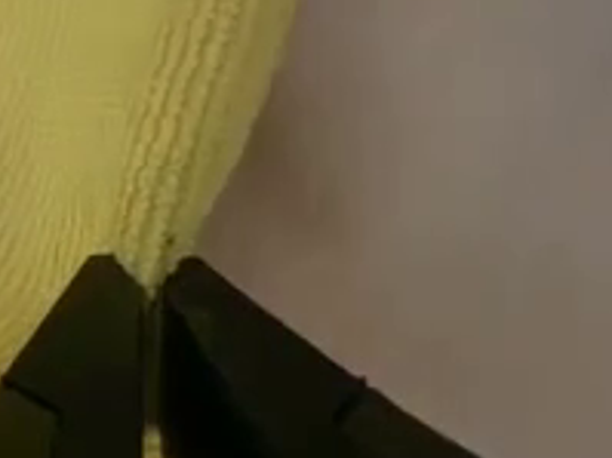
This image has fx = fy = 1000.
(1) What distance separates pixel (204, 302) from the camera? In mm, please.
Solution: approximately 91 millimetres
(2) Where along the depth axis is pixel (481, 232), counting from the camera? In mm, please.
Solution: approximately 151 millimetres
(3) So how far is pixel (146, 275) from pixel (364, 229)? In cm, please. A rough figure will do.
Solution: approximately 5 centimetres
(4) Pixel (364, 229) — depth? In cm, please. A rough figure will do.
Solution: approximately 15 centimetres
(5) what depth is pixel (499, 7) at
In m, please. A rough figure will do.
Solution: approximately 0.15 metres
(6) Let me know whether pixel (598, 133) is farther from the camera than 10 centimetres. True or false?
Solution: true
